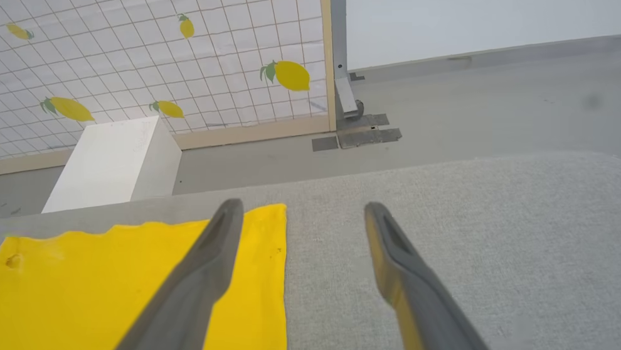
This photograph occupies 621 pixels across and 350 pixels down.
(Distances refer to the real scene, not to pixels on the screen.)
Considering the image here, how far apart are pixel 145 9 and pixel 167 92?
0.197m

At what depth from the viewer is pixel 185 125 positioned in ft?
2.713

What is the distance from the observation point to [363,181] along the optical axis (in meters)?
0.344

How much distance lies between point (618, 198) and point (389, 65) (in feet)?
2.279

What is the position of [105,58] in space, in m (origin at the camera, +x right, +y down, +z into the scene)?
(-0.460, -0.261, 0.657)

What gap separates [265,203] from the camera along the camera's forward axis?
334 mm

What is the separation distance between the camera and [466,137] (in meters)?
0.813

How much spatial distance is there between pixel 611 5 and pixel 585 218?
92.7 centimetres

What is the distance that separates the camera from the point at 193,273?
71 millimetres

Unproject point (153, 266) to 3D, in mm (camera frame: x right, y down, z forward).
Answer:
(-157, 92, 297)

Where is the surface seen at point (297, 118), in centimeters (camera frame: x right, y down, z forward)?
(-3.6, -15.4, 84.2)

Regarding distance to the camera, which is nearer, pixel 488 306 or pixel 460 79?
pixel 488 306

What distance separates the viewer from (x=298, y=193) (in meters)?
0.338

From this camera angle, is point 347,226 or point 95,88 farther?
point 95,88

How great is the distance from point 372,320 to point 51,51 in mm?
824

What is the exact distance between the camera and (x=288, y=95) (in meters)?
0.781

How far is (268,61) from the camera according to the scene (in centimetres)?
70.3

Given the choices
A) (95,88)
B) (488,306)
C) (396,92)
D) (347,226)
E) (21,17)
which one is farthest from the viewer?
(396,92)

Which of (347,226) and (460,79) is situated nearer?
(347,226)

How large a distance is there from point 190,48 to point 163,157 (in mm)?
291

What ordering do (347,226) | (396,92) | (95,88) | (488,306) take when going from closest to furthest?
(488,306) → (347,226) → (95,88) → (396,92)

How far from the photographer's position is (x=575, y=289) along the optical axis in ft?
0.816

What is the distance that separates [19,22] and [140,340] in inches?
33.10
